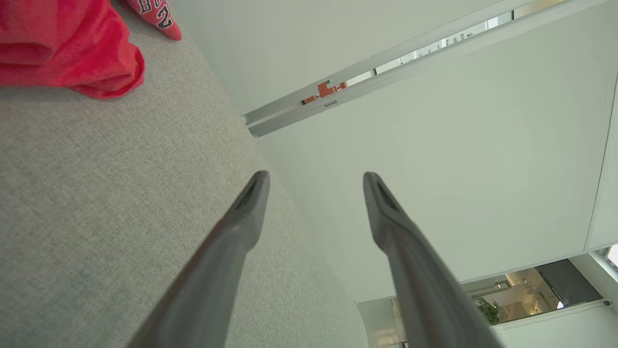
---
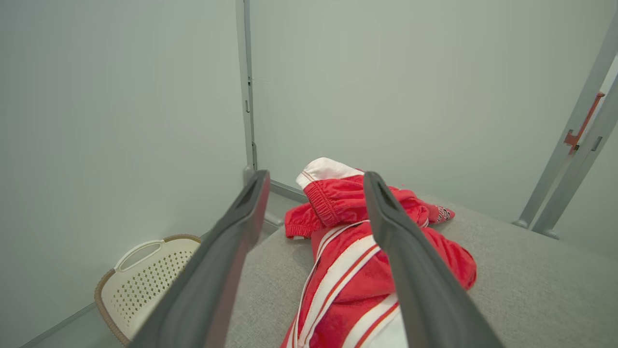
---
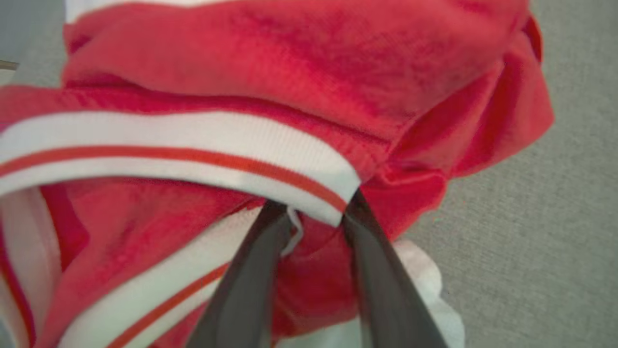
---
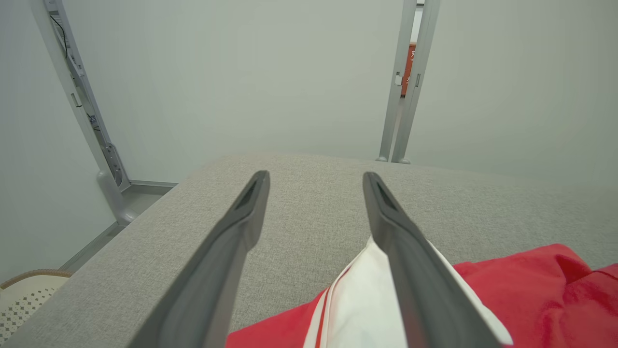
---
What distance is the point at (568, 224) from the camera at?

around 30.7 centimetres

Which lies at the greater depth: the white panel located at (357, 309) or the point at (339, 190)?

the point at (339, 190)

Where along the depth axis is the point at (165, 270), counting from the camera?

around 25.5 centimetres

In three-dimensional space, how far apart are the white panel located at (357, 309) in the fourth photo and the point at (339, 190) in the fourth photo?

around 21.3 centimetres

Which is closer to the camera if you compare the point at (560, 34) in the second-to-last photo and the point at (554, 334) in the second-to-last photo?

the point at (554, 334) in the second-to-last photo

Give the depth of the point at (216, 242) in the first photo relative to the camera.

around 6.8 centimetres

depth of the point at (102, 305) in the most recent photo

around 22.4 centimetres

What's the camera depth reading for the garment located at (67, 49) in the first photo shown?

around 12.4 centimetres

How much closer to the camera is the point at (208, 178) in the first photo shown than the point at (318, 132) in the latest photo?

51.3 centimetres

